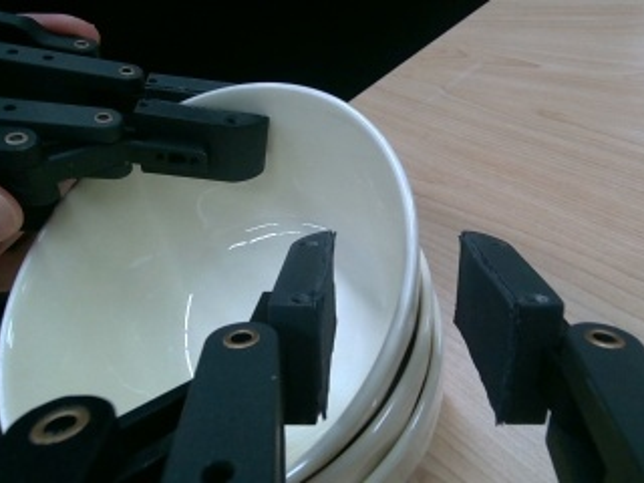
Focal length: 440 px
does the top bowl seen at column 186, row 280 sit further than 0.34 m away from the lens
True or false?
False
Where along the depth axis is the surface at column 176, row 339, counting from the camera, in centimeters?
Roughly 17.4 cm
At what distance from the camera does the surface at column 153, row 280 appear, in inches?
Roughly 6.7 in
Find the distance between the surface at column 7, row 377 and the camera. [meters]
Roughly 0.114 m
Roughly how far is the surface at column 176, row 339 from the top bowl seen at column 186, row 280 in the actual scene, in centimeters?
Roughly 2.3 cm
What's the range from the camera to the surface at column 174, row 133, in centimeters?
Roughly 13.9 cm
